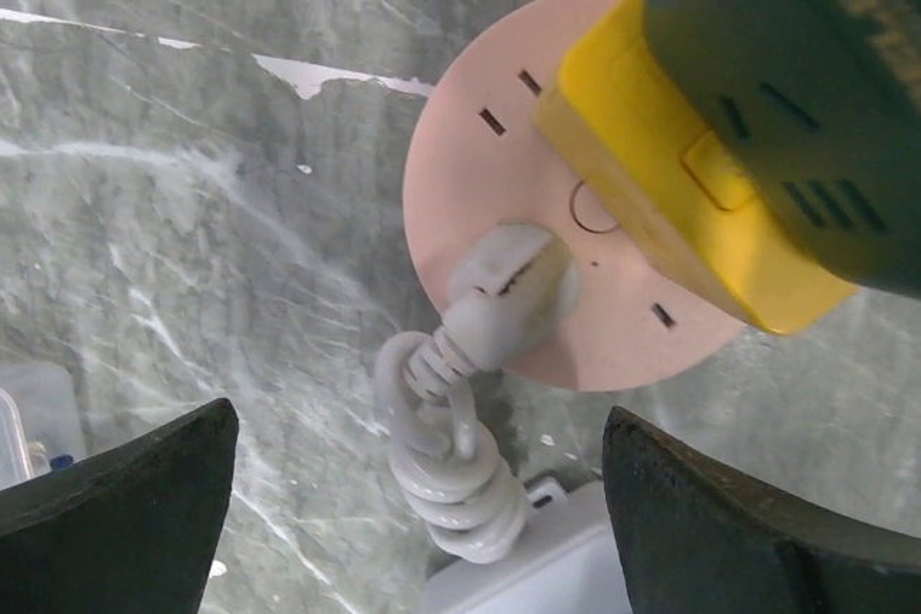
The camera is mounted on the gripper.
Operator: Which item is farther from the fingertips of the robot's gripper, the yellow adapter at x=624, y=128 or the socket at x=489, y=178?
Robot: yellow adapter
Operator: To be at the yellow adapter at x=624, y=128, must the white power strip at x=519, y=610 go farther from the camera or closer to it?
Robot: closer
Operator: For lining up with the white power strip at x=519, y=610, which lateral direction is correct for the gripper?
Robot: right
